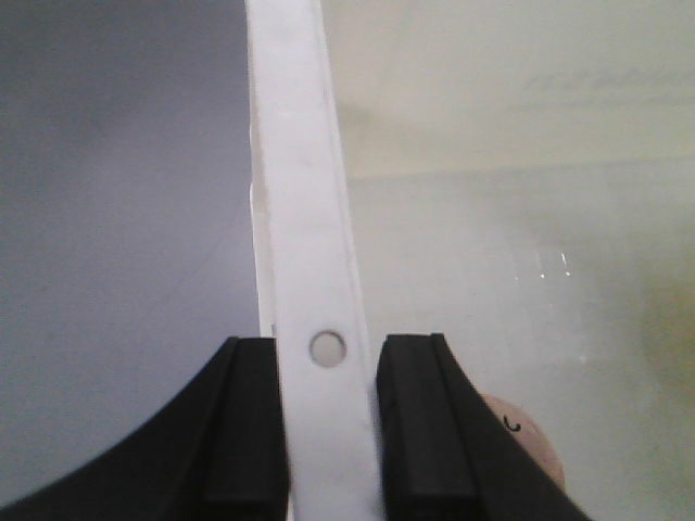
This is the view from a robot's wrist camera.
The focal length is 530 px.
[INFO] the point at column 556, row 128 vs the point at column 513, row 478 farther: point at column 556, row 128
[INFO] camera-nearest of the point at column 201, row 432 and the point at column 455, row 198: point at column 201, row 432
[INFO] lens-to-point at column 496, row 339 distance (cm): 32.4
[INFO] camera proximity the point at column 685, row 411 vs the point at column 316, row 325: point at column 316, row 325
